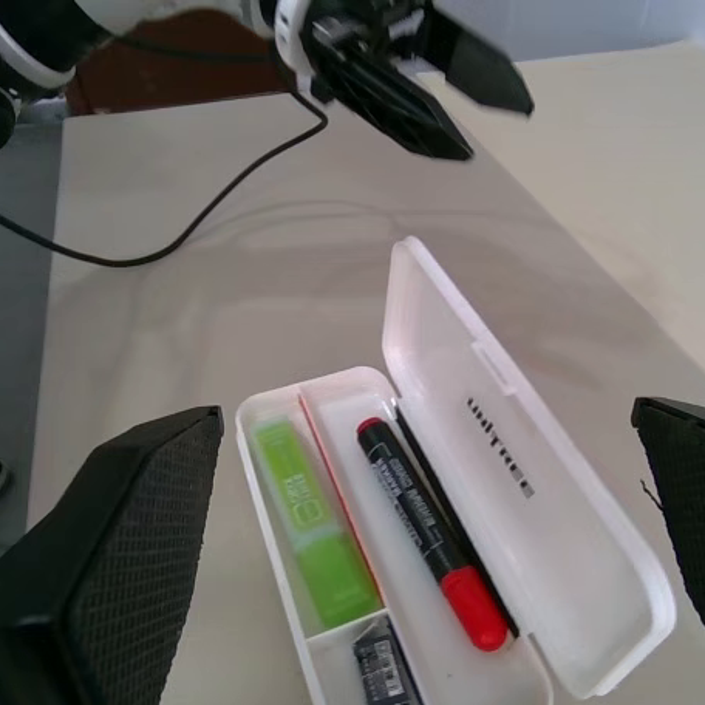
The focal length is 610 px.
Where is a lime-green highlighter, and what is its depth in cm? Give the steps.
Pixel: (330, 560)
Endpoints: (286, 530), (333, 511)
Size in pixels = √((333 - 286)² + (530 - 511)²) = 51 px
Real size ≈ 2.5 cm
Depth = focal length · real size / size in pixels = 610 · 2.5 / 51 = 29.9 cm
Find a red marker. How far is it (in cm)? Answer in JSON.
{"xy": [476, 611], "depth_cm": 26.1}
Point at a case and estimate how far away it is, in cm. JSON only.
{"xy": [518, 495], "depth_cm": 25.0}
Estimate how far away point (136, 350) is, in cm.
39.0
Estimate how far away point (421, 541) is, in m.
0.287
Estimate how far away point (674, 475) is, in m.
0.090
